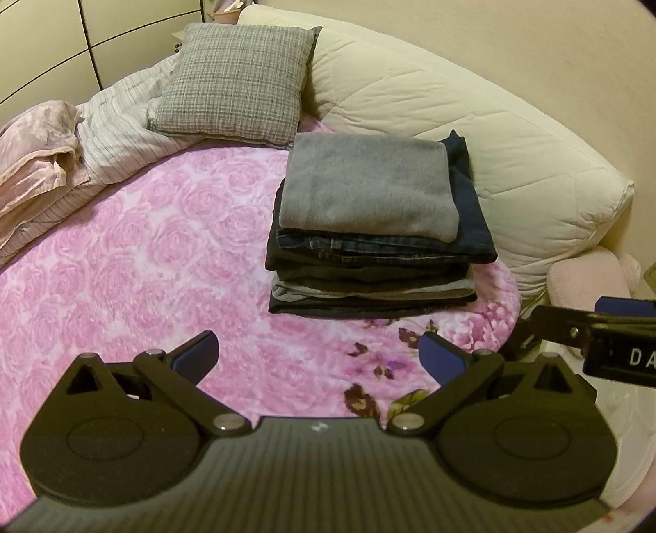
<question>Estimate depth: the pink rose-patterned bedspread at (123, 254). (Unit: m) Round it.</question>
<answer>0.54 m.</answer>
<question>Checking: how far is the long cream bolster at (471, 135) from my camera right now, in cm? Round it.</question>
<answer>51 cm.</answer>
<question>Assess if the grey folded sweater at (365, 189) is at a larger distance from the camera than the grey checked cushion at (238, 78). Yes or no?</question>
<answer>No.</answer>
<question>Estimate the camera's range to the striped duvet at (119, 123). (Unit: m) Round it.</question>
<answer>0.69 m.</answer>
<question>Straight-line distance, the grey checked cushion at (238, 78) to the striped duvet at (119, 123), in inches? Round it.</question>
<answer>16 in.</answer>
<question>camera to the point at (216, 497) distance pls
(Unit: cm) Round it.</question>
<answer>4 cm.</answer>
